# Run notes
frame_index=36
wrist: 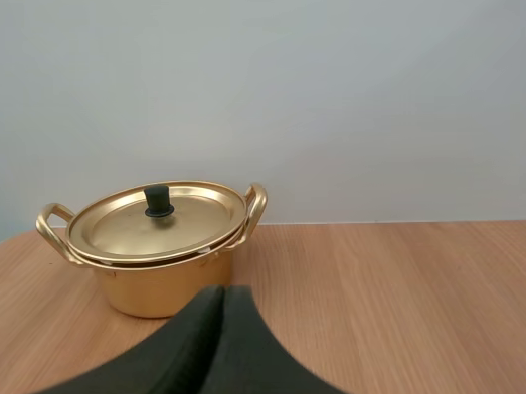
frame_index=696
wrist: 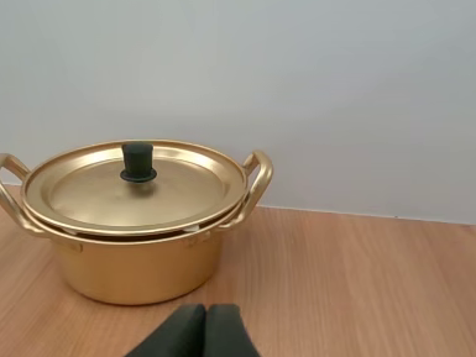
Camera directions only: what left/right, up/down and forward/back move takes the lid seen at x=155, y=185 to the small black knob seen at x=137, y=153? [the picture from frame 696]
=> Left by 1.1 centimetres, up by 2.3 centimetres, back by 1.0 centimetres.
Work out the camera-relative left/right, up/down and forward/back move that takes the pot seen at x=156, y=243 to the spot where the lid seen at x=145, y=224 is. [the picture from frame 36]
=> Left by 1.9 centimetres, up by 1.4 centimetres, forward by 3.1 centimetres.
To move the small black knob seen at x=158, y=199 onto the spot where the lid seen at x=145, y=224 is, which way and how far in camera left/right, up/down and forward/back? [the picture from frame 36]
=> Left by 1.1 centimetres, down by 2.3 centimetres, back by 0.3 centimetres.
